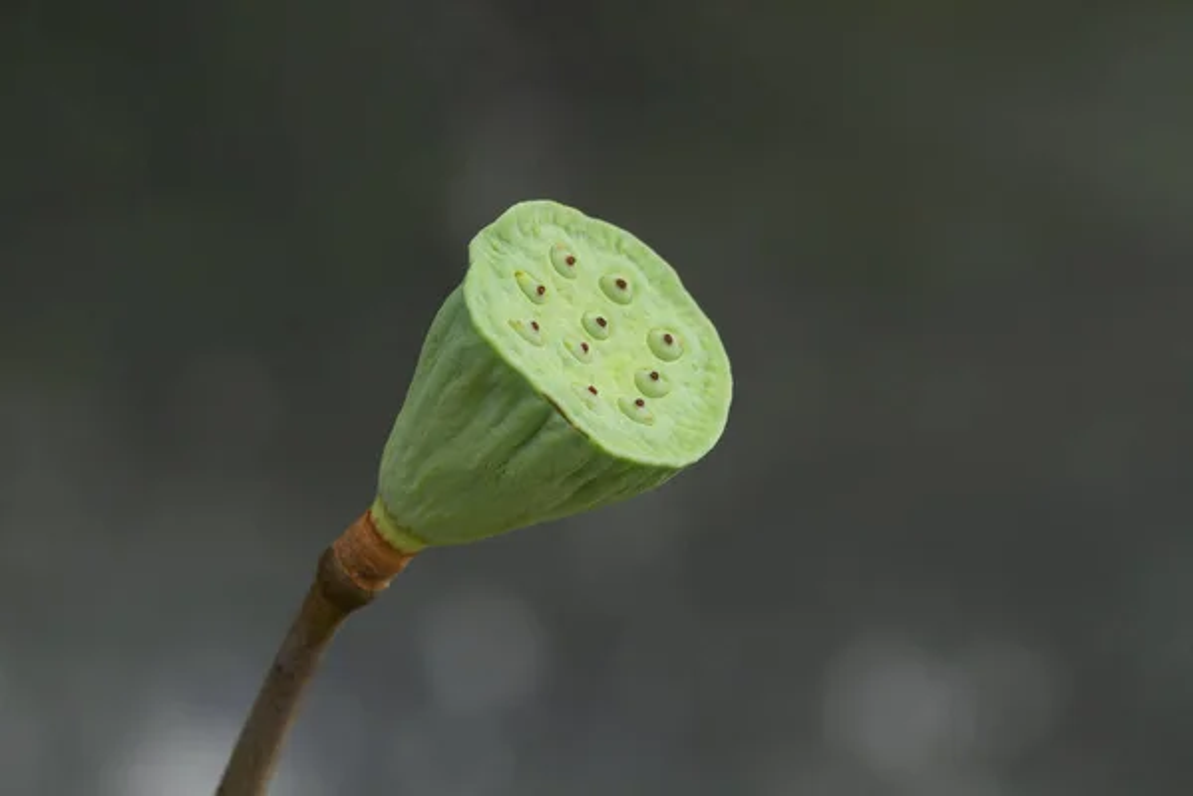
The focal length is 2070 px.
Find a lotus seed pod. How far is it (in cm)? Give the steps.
Location: (551, 385)
Endpoints: (384, 532), (675, 273)
Size in pixels = sqrt((675 - 384)^2 + (532 - 273)^2) = 390 px
Real size ≈ 8.8 cm
Depth = focal length * real size / size in pixels = 2070 * 8.8 / 390 = 46.7 cm
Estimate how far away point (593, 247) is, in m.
0.498
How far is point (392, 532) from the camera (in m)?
0.488
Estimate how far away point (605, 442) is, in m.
0.446
